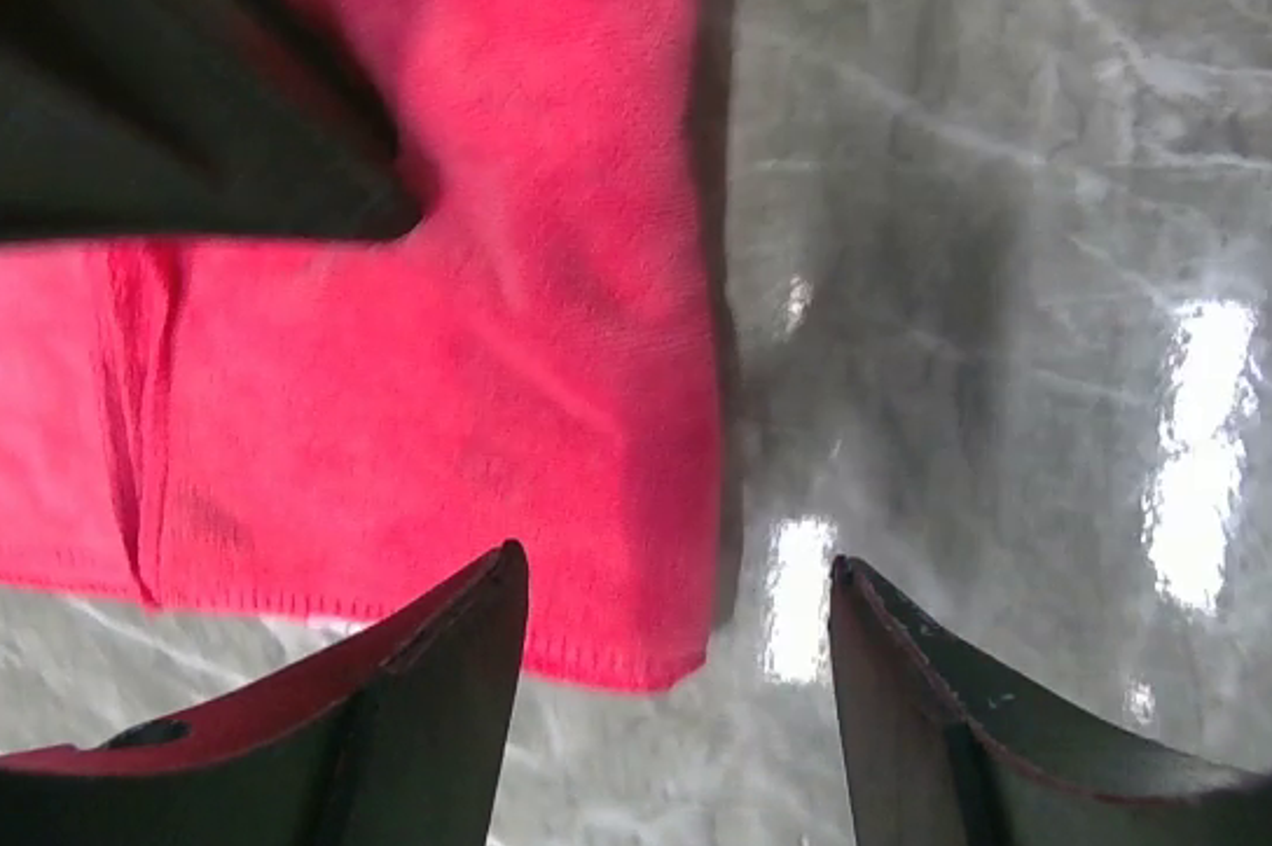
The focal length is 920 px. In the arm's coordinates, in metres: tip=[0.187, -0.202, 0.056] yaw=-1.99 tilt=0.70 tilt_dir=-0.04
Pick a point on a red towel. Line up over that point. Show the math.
Red towel: at (218, 424)
Going straight down, the gripper lands at: (754, 497)
Gap right in the image ≈ -0.121 m
Gap up in the image ≈ 0.012 m
Image right, in the arm's axes = (cos(yaw), sin(yaw)) = (cos(-1.99), sin(-1.99)) = (-0.407, -0.913)
Image up, in the arm's axes = (-sin(yaw), cos(yaw)) = (0.913, -0.407)
Move = gap right × image right + gap up × image up = -0.121 × (-0.407, -0.913) + 0.012 × (0.913, -0.407) = (0.060, 0.106) m
Goal = tip + move = (0.187, -0.202) + (0.060, 0.106) = (0.247, -0.096) m
Distance to move = √(0.060² + 0.106²) = 0.122 m
Lined up to begin with (within 0.02 m)? 0.122 ≥ 0.02, so no
